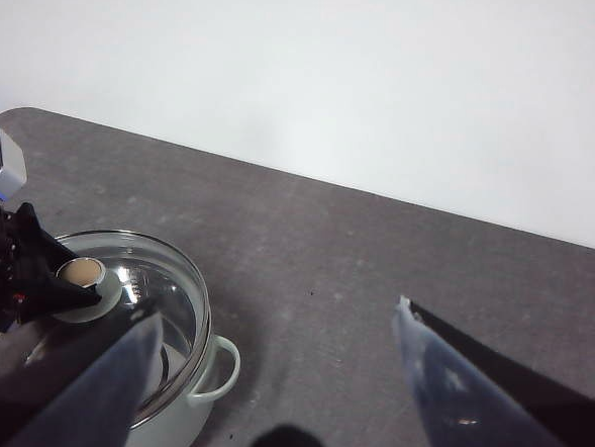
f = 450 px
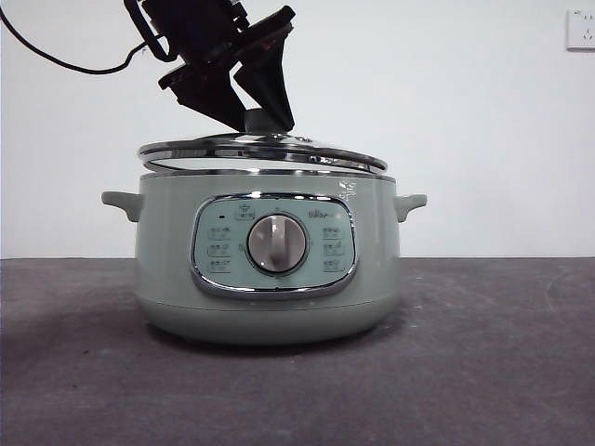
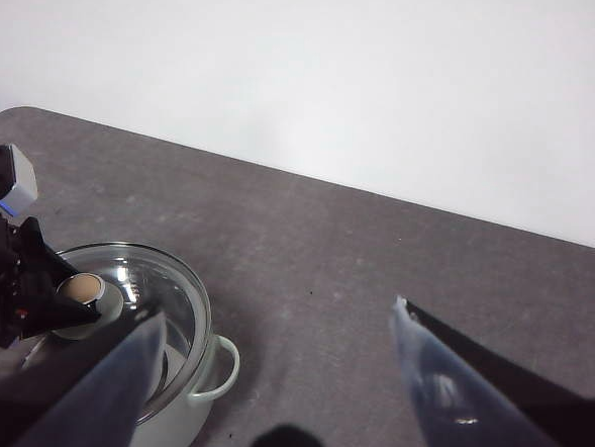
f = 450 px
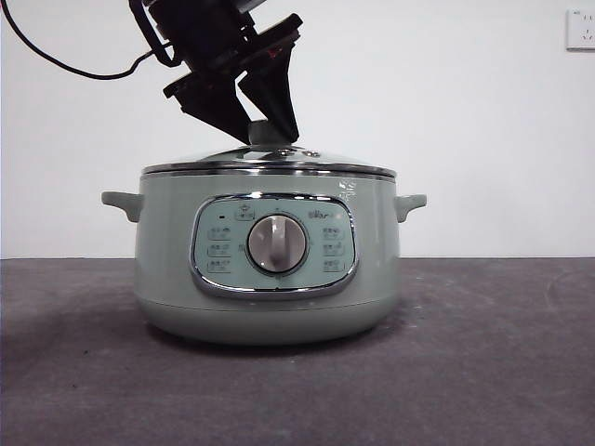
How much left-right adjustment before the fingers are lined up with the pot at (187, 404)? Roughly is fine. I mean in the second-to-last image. 87 millimetres to the left
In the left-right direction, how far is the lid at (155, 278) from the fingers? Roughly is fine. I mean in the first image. 143 millimetres to the left
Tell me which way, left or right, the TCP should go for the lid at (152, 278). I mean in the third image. Left
